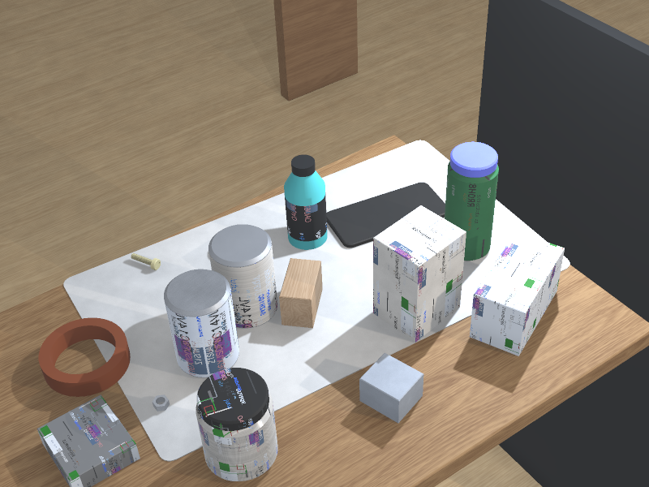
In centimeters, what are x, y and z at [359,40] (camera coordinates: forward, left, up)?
(323.3, -12.1, 69.8)

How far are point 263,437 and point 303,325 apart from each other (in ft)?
0.719

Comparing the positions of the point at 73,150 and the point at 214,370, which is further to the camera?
the point at 73,150

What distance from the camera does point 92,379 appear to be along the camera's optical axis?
3.482 ft

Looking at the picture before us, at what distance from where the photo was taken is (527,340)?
3.645ft

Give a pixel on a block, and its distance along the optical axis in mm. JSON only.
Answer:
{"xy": [391, 387], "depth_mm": 1019}

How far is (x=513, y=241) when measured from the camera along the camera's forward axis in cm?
113.6

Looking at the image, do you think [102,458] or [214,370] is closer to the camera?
[102,458]

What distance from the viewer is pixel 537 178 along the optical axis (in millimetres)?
1496

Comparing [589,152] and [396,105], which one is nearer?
[589,152]

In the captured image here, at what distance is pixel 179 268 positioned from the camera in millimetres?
1230

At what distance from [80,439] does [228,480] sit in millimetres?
164

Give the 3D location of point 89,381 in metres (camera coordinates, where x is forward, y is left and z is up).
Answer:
(1.060, 0.265, -0.155)

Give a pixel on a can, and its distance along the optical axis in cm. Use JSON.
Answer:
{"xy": [202, 322], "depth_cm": 102.4}

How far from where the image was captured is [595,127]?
4.398 feet

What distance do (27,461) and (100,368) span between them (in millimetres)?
127

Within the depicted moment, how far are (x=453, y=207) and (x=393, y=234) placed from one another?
0.419 feet

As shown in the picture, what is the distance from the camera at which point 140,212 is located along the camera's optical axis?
8.453 ft

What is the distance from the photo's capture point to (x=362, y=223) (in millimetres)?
1271
